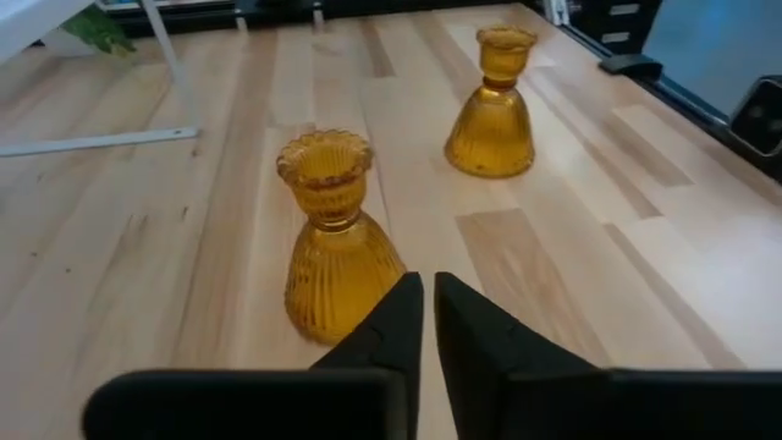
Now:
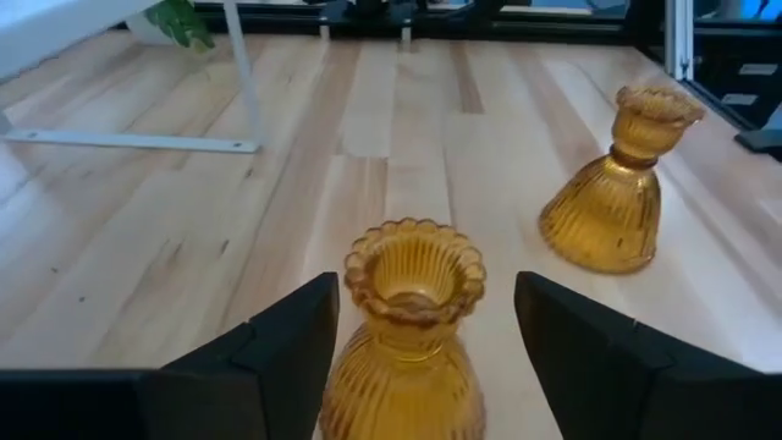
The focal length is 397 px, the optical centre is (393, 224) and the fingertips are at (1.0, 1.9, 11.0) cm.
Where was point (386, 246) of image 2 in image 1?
[306, 153]
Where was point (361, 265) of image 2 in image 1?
[288, 163]
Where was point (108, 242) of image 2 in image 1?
[77, 226]
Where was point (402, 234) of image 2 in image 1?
[316, 143]
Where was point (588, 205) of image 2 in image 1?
[476, 128]
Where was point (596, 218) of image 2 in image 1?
[483, 135]
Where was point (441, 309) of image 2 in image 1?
[345, 175]
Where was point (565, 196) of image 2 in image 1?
[459, 125]
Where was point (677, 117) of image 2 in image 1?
[516, 44]
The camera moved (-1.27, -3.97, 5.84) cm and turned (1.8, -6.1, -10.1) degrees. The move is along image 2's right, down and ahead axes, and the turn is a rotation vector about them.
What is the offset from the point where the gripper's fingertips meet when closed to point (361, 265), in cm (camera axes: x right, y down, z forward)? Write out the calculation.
Same point in image 1: (288, 163)
Lens distortion: small
Without the rotation = (288, 163) rotated by (-1.8, 6.1, 10.1) degrees = (343, 163)
Shift in y = 163 - 265 = -102 px
Pixels from centre = 163 - 224 = -61 px
Depth = (focal length * move down - pixels from centre * move ahead) / shift = (397 * (-3.97) - (-61) * 5.84) / (-102) = (-1576.09 - (-356.24)) / (-102) = -1219.85 / (-102) = 12.0 cm
Right of the camera = (x - centre x) * depth / focal length = (361 - 393) * 12.0 / 397 = -1.0 cm
Down from the camera = (y - centre y) * depth / focal length = (265 - 224) * 12.0 / 397 = 1.2 cm
Offset = (right, down, depth) - fingertips = (-1.0, 1.2, 12.0) - (1.0, 1.9, 11.0) = (-2.0, -0.7, 1.0) cm
Is that point where the fingertips would close? maybe
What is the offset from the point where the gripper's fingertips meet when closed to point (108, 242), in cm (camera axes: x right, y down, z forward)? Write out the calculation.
Same point in image 1: (77, 226)
Lens distortion: small
Without the rotation = (77, 226) rotated by (-1.8, 6.1, 10.1) degrees = (144, 190)
Shift in y = 190 - 242 = -52 px
Pixels from centre = 190 - 224 = -34 px
Depth = (focal length * move down - pixels from centre * move ahead) / shift = (397 * (-3.97) - (-34) * 5.84) / (-52) = (-1576.09 - (-198.56)) / (-52) = -1377.53 / (-52) = 26.5 cm
Right of the camera: about -19.3 cm
Down from the camera: about 1.2 cm
Offset = (right, down, depth) - fingertips = (-19.3, 1.2, 26.5) - (1.0, 1.9, 11.0) = (-20.3, -0.7, 15.5) cm
Is that point where the fingertips would close? no
